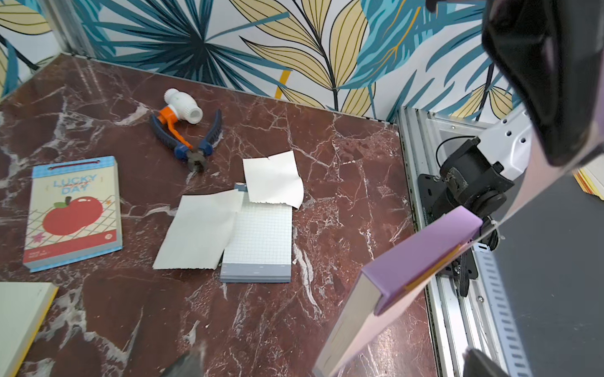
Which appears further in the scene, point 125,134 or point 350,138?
point 350,138

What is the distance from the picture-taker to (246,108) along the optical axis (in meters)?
0.60

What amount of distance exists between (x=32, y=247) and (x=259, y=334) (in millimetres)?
286

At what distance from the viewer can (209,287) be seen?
37.1 centimetres

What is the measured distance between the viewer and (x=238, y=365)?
1.050 ft

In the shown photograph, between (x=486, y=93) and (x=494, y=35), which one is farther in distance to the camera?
(x=486, y=93)

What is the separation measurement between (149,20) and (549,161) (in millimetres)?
737

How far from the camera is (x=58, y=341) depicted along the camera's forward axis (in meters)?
0.32

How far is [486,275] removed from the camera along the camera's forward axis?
1.376ft

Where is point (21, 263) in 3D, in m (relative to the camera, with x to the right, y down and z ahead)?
(-0.331, 0.086, 0.367)

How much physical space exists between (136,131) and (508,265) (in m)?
0.67

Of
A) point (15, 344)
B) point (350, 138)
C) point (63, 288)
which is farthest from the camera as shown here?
point (350, 138)

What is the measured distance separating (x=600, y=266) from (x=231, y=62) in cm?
83.3

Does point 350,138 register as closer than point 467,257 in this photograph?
No

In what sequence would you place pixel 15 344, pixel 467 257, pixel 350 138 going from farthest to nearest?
pixel 350 138
pixel 467 257
pixel 15 344

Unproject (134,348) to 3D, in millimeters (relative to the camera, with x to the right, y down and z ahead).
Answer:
(-183, 166, 322)

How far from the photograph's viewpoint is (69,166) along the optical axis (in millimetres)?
437

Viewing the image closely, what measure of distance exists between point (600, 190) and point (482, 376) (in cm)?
80.5

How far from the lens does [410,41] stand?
1.893 feet

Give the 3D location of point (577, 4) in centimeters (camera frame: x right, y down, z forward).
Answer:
(7.9, -4.9, 7.4)

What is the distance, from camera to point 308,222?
0.45 metres

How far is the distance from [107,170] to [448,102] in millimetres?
701

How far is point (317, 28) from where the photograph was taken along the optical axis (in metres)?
0.59
